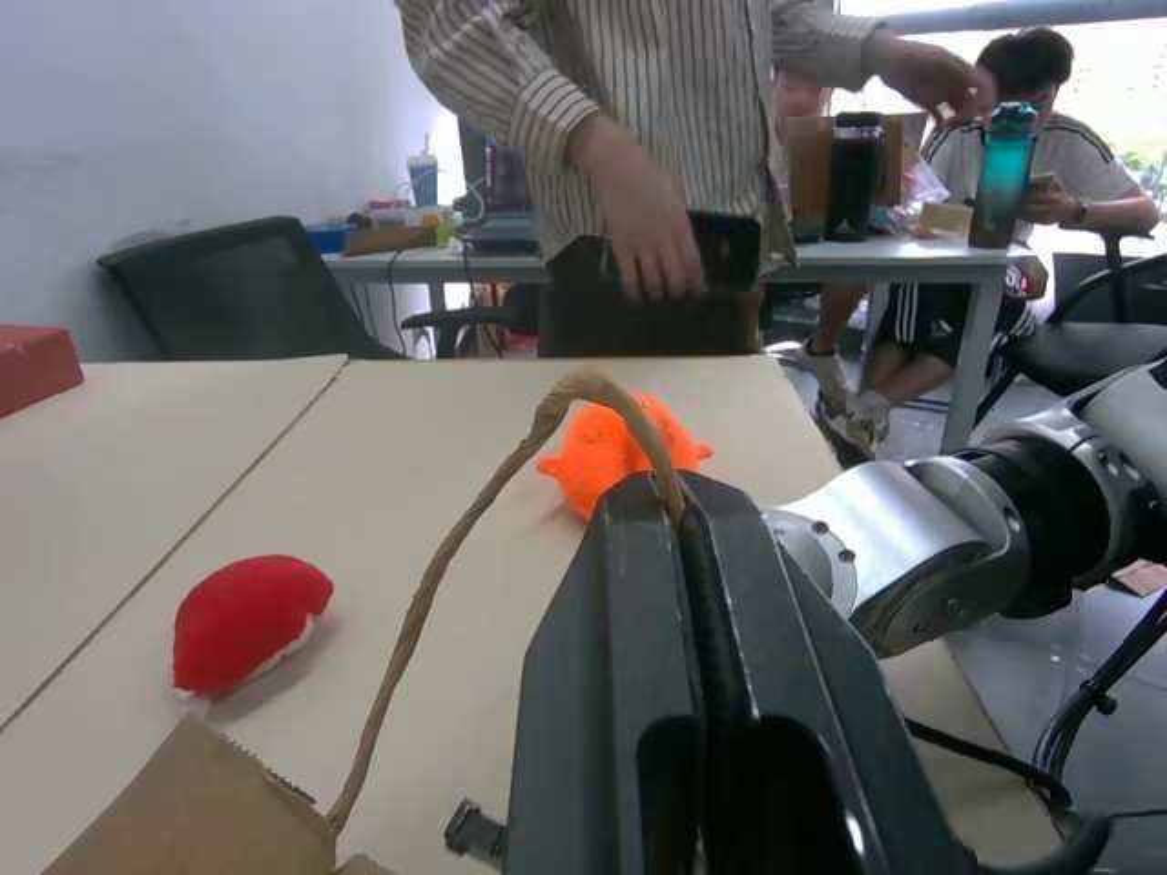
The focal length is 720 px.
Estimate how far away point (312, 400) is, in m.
0.66
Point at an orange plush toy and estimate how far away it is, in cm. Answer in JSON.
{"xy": [602, 454], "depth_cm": 44.2}
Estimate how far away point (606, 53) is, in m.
0.75
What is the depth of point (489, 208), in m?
1.16
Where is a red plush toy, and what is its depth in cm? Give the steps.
Position in the image: (245, 618)
Endpoints: (208, 577), (274, 663)
Apparent size = sqrt((274 - 208)**2 + (663 - 577)**2) = 108 px
True size ~ 5.2 cm
Depth = focal length * true size / apparent size = 720 * 5.2 / 108 = 34.7 cm
